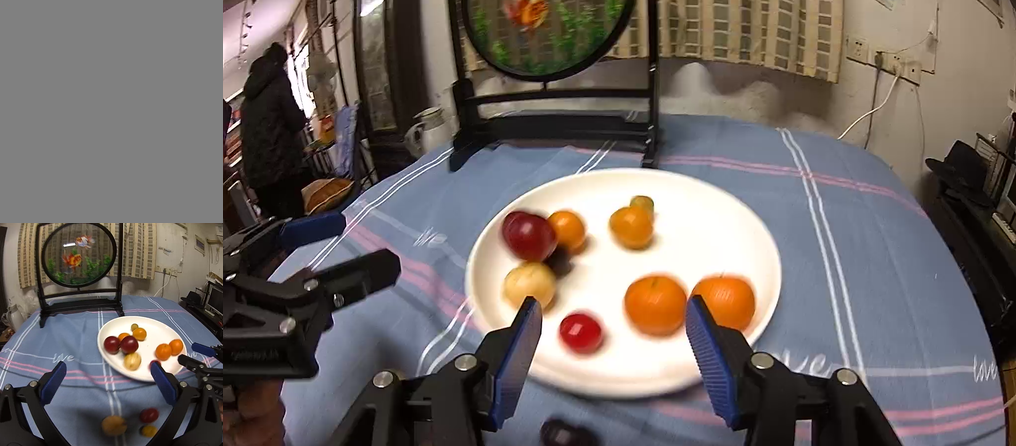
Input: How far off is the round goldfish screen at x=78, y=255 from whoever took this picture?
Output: approx. 11.8in
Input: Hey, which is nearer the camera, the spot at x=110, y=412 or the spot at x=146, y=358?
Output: the spot at x=110, y=412
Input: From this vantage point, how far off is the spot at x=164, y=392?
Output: approx. 3.0in
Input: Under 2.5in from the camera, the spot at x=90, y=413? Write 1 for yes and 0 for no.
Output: 0
